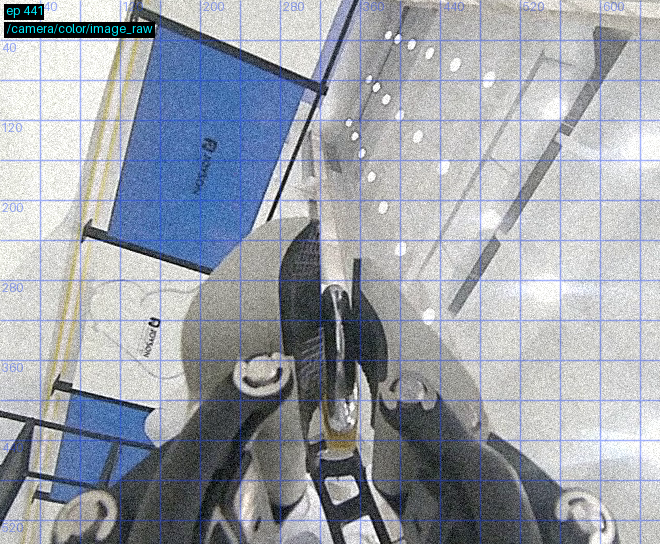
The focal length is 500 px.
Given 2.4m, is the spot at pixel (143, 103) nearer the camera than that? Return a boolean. false
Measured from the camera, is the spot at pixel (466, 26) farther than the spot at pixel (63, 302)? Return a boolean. true
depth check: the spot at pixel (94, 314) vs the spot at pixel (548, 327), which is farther The spot at pixel (548, 327), by depth.
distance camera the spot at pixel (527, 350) 8.37m from the camera.
